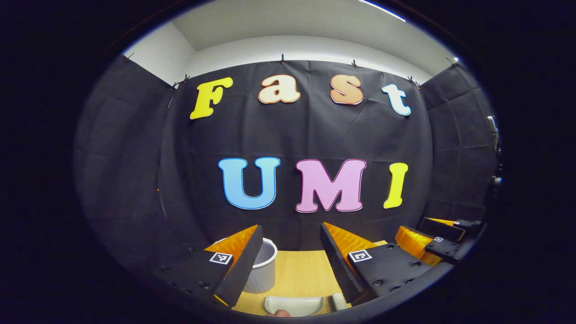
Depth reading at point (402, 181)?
55.6 centimetres.

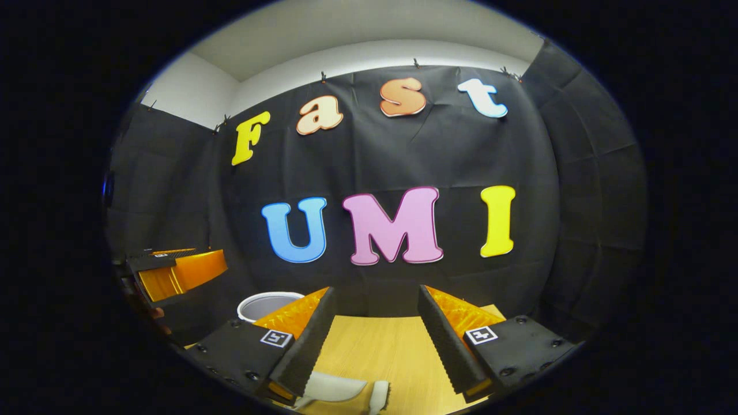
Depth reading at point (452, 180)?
47.2 centimetres.

